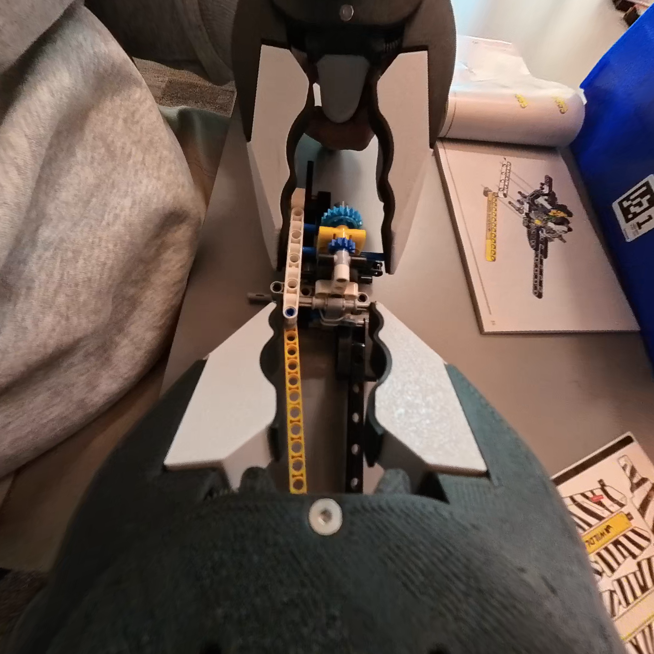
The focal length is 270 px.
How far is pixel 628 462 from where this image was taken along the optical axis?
17.2 cm

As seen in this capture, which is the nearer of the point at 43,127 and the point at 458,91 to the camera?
the point at 43,127

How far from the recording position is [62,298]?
4.80 inches

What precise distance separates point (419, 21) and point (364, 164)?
11.1 cm

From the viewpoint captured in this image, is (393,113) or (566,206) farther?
(566,206)

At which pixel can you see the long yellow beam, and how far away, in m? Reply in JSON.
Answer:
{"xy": [295, 407], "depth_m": 0.136}

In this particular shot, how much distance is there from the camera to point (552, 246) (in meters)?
0.226

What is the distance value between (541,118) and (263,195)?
266 millimetres

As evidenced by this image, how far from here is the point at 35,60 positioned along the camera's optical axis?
0.413 ft

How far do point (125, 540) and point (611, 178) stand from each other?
0.374 metres

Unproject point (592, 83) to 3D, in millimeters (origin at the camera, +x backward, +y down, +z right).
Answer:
(-253, -224, 245)

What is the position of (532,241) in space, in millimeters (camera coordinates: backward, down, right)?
(-225, -70, 168)

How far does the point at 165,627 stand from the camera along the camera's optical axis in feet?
0.126

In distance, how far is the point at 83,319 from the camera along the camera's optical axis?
12.7 centimetres

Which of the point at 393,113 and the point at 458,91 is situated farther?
the point at 458,91

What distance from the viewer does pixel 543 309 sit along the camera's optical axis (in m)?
0.203

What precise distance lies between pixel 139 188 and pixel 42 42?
7.3 cm

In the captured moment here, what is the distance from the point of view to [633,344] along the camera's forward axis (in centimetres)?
20.4
